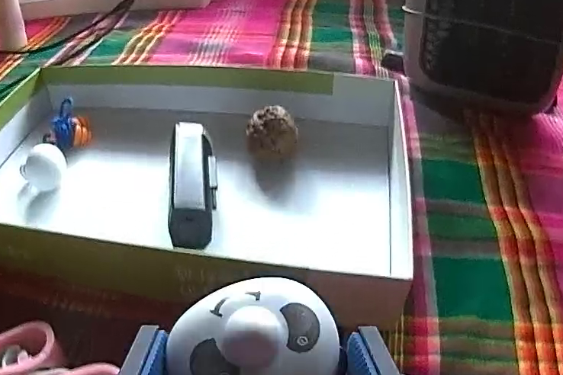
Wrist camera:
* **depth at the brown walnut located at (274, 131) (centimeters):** 24.2
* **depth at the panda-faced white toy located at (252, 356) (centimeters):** 10.6
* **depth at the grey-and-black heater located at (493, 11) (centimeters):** 24.4
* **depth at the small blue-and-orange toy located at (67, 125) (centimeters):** 26.8
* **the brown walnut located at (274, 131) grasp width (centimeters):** 2.8
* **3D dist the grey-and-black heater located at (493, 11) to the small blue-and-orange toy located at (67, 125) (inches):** 10.8
